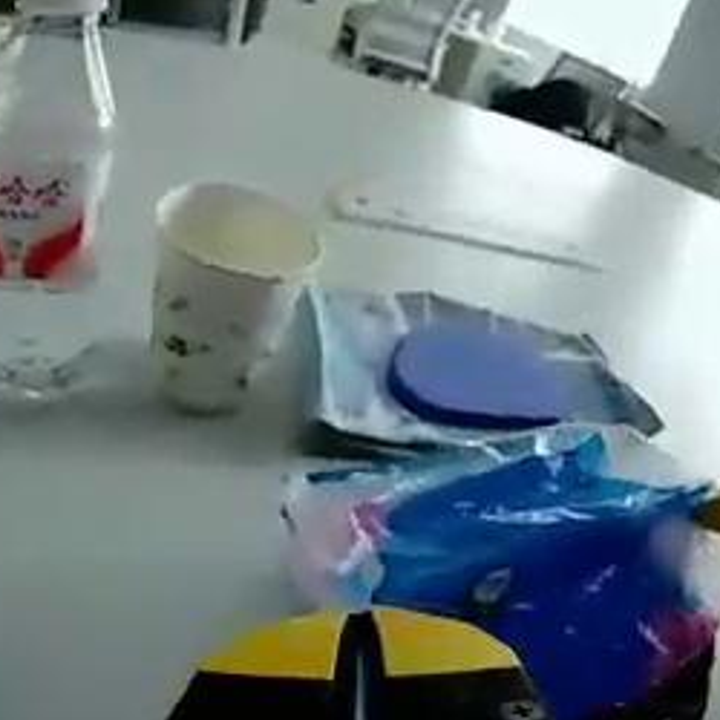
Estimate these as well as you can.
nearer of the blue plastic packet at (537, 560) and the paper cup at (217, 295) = The blue plastic packet
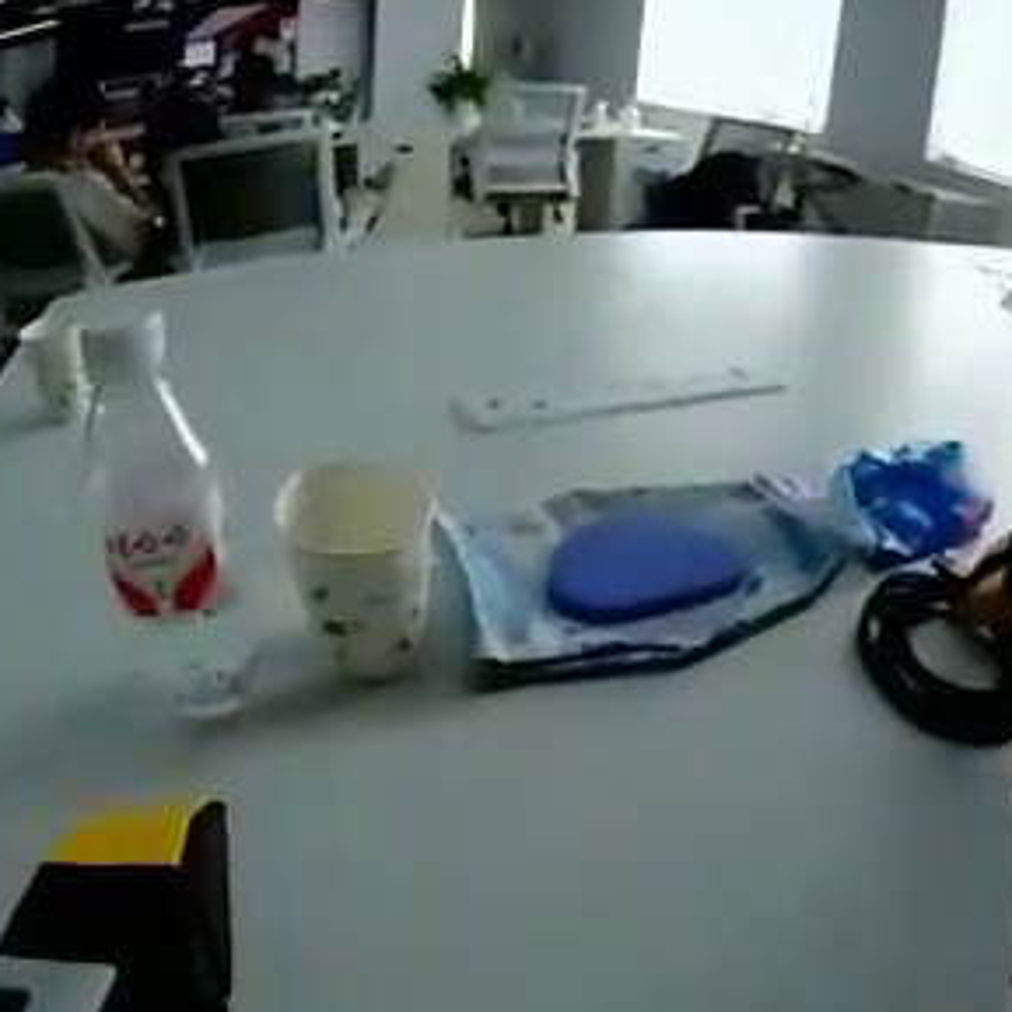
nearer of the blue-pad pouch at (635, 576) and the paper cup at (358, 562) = The paper cup
